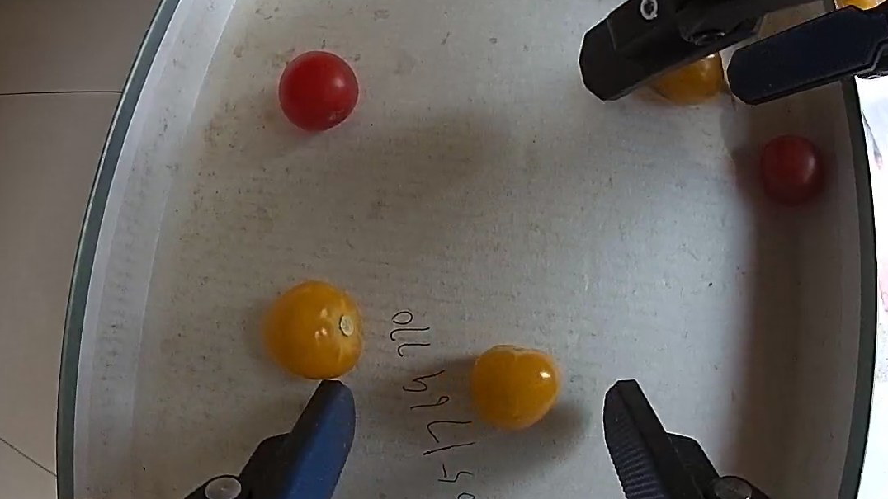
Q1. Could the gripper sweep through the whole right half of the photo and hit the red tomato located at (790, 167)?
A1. yes

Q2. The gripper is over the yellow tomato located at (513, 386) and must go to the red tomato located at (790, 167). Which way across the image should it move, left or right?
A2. right

